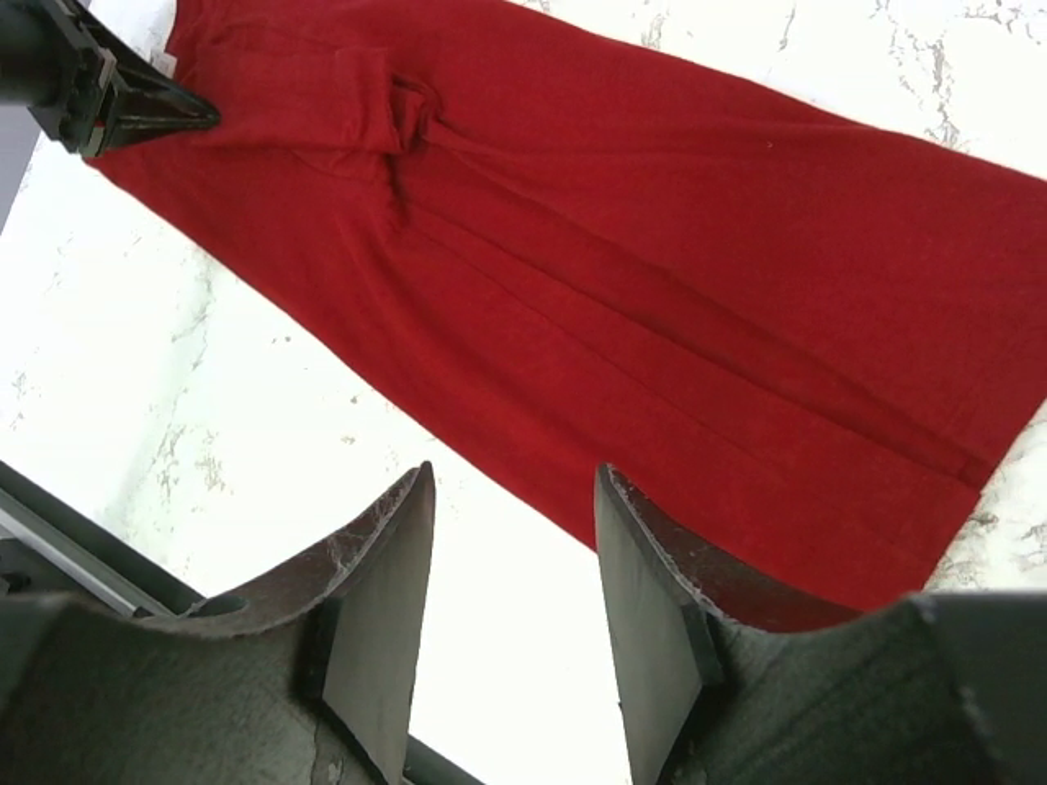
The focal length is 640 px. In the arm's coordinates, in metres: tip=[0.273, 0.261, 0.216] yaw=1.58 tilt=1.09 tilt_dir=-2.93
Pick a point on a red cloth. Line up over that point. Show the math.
Red cloth: at (591, 249)
Going straight down, the gripper lands at: (652, 499)
Error right in the image ≈ -0.028 m
Error up in the image ≈ 0.138 m
Image right, in the arm's axes = (cos(yaw), sin(yaw)) = (cos(1.58), sin(1.58)) = (-0.009, 1.000)
Image up, in the arm's axes = (-sin(yaw), cos(yaw)) = (-1.000, -0.009)
Move = error right · image right + error up · image up = -0.028 · (-0.009, 1.000) + 0.138 · (-1.000, -0.009) = (-0.138, -0.029) m
Target = tip + move = (0.273, 0.261) + (-0.138, -0.029) = (0.135, 0.232) m
Distance to move = √((-0.138)² + (-0.029)²) = 0.141 m
Lined up before moving (within 0.02 m)? 0.141 ≥ 0.02, so no
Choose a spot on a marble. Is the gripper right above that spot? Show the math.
Marble: at (169, 404)
Going straight down, the gripper lands at: (652, 499)
Error right in the image ≈ -0.346 m
Error up in the image ≈ 0.071 m
Image right, in the arm's axes = (cos(yaw), sin(yaw)) = (cos(1.58), sin(1.58)) = (-0.009, 1.000)
Image up, in the arm's axes = (-sin(yaw), cos(yaw)) = (-1.000, -0.009)
Move = error right · image right + error up · image up = -0.346 · (-0.009, 1.000) + 0.071 · (-1.000, -0.009) = (-0.068, -0.347) m
Target = tip + move = (0.273, 0.261) + (-0.068, -0.347) = (0.205, -0.086) m
Distance to move = √((-0.068)² + (-0.347)²) = 0.354 m
Lined up (within 0.02 m)? 0.354 ≥ 0.02, so no
